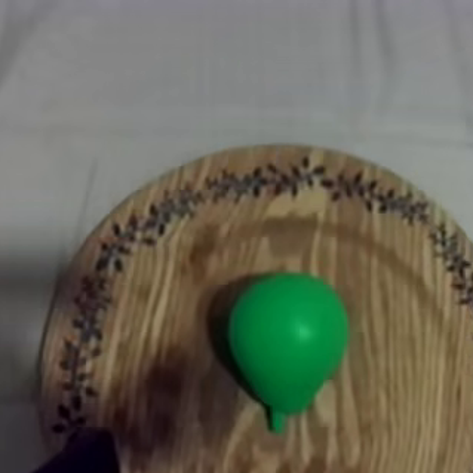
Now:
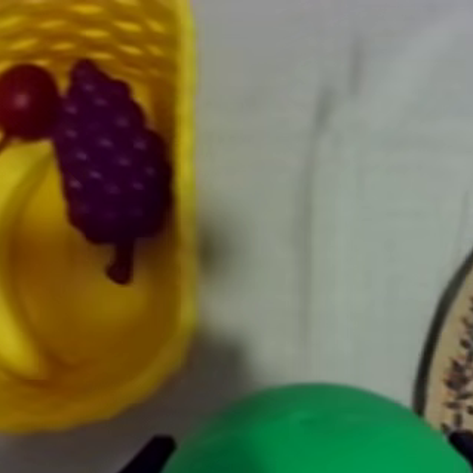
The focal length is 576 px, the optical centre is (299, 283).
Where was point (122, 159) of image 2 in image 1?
out of view
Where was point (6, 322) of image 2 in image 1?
out of view
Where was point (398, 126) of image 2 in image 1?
[27, 115]
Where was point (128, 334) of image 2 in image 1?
out of view
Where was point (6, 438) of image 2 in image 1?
out of view
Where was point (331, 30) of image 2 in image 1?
out of view
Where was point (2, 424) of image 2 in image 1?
out of view
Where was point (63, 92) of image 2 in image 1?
out of view
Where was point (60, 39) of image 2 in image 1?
out of view
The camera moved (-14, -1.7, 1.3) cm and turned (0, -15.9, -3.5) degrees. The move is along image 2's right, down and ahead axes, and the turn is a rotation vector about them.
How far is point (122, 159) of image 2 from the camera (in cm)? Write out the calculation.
Match in image 1: out of view, so can't triangulate
Depth ≈ 31.8 cm
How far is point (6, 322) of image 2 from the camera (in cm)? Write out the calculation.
Match in image 1: out of view, so can't triangulate
Depth ≈ 31.5 cm
